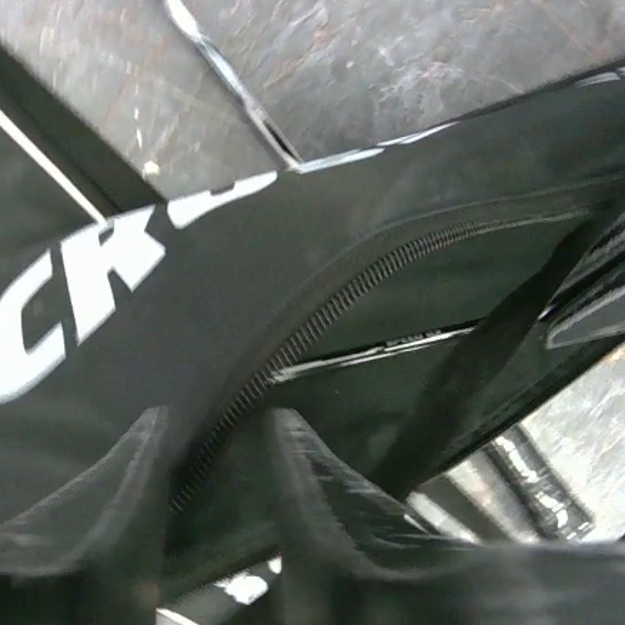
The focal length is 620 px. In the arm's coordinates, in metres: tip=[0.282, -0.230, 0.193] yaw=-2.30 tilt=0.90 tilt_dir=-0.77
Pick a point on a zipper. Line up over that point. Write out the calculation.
Zipper: at (435, 241)
Going straight down, the gripper lands at: (211, 385)
Gap right in the picture ≈ 0.071 m
Gap up in the picture ≈ 0.051 m
Picture right, in the arm's axes = (cos(yaw), sin(yaw)) = (cos(-2.30), sin(-2.30)) = (-0.666, -0.746)
Picture up, in the arm's axes = (-sin(yaw), cos(yaw)) = (0.746, -0.666)
Move = gap right · picture right + gap up · picture up = 0.071 · (-0.666, -0.746) + 0.051 · (0.746, -0.666) = (-0.009, -0.087) m
Target = tip + move = (0.282, -0.230) + (-0.009, -0.087) = (0.273, -0.317) m
Distance to move = √((-0.009)² + (-0.087)²) = 0.087 m
Lined up to begin with (within 0.02 m)? 0.087 ≥ 0.02, so no
